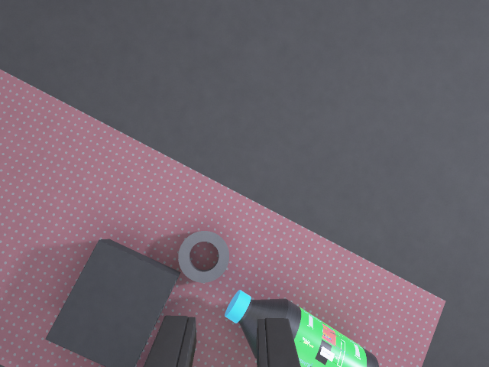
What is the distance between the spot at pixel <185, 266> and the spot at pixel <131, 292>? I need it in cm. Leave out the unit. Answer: 5.9
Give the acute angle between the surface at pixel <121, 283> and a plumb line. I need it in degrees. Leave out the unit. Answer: 90
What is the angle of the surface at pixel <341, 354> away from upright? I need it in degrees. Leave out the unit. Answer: 57
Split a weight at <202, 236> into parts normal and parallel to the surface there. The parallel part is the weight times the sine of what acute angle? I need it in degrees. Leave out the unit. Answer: 0
